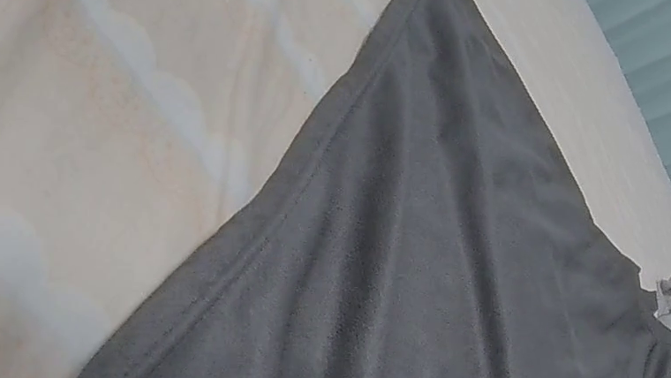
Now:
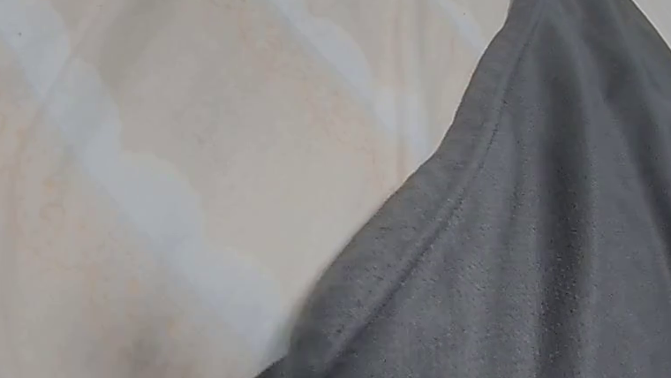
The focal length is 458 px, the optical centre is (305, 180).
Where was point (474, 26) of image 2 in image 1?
[316, 73]
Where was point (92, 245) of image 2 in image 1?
out of view
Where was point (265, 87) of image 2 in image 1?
[106, 143]
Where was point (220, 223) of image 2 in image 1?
[60, 265]
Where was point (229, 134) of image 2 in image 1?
[71, 188]
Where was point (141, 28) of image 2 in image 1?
[1, 88]
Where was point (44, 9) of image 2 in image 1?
out of view
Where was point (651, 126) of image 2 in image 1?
[479, 164]
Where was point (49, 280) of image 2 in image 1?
out of view
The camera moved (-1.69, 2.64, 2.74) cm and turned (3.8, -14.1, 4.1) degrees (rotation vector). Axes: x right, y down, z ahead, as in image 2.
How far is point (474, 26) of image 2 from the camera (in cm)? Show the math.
Same point in image 1: (316, 73)
Lens distortion: too large to triangulate
Depth by eye ≈ 18.0 cm
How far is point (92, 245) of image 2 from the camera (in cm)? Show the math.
Same point in image 1: out of view, so can't triangulate
Depth by eye ≈ 9.2 cm
